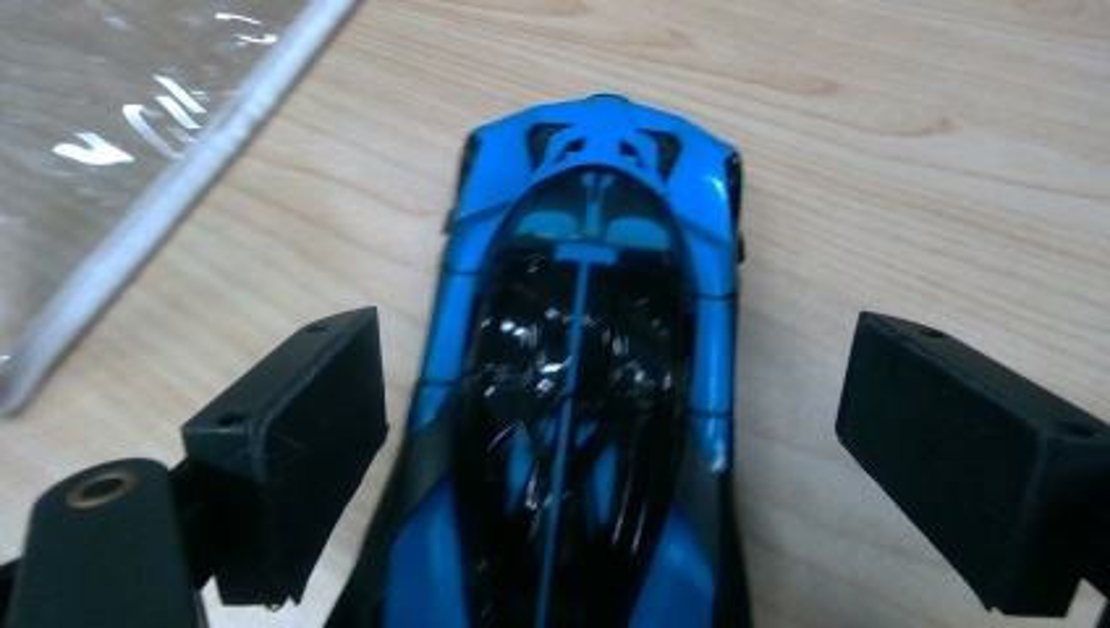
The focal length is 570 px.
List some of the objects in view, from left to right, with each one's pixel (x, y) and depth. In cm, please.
1. clear plastic bag: [116, 116]; 18.0 cm
2. blue toy car: [566, 459]; 9.9 cm

